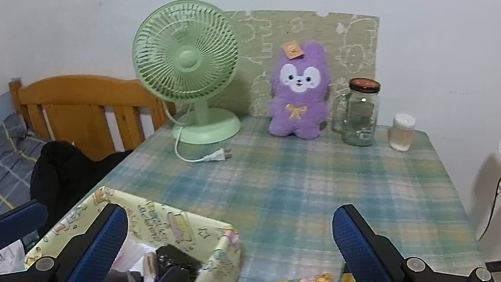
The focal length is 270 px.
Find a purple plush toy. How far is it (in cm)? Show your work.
Position in the image: (301, 80)
Edge pixels: (271, 89), (326, 91)
Apparent size = √((326 − 271)² + (91 − 89)²) = 55 px
Physical size ≈ 12.5 cm
Distance from the camera = focal length × physical size / apparent size = 270 × 12.5 / 55 = 61.4 cm
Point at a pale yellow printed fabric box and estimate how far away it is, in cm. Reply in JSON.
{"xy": [208, 240], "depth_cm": 28.6}
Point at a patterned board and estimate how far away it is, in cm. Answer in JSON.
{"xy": [347, 36], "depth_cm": 57.5}
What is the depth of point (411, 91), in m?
0.573
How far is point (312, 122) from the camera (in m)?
0.591
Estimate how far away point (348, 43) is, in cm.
58.2
